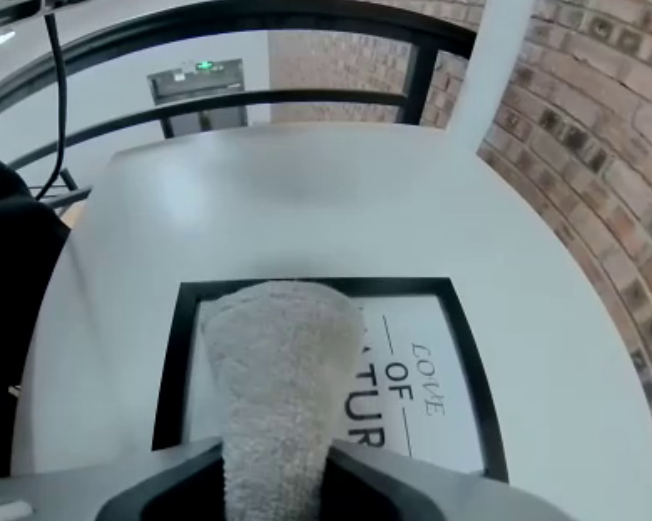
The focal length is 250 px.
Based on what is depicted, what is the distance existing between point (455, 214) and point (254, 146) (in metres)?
0.265

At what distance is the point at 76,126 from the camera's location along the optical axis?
2.705 m

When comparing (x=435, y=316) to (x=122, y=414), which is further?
(x=435, y=316)

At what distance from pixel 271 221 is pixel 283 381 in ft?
0.551

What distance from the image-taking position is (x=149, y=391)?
0.110 m

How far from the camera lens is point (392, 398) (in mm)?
134

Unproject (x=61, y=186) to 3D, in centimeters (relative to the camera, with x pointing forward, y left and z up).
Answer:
(291.2, 432.0, 156.8)

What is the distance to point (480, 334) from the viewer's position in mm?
174

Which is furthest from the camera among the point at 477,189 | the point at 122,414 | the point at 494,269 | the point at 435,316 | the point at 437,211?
the point at 477,189

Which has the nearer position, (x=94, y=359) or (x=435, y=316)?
(x=94, y=359)

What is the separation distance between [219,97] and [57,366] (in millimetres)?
664

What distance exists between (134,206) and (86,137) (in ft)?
1.867

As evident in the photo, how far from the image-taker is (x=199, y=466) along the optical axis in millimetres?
55

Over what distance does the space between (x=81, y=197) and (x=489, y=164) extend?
48.30 inches

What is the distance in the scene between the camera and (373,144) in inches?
14.81

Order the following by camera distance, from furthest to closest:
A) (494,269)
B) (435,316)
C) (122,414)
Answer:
(494,269) > (435,316) > (122,414)

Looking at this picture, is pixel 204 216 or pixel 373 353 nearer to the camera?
pixel 373 353

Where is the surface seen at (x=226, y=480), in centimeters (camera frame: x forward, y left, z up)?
(5.8, 3.1, -7.2)

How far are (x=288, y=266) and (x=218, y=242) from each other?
0.213 ft

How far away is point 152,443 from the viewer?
90 mm

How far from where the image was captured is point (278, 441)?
0.068 m

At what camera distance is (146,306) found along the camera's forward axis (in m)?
0.149

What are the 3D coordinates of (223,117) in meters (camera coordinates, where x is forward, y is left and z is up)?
(4.346, 1.794, 2.765)
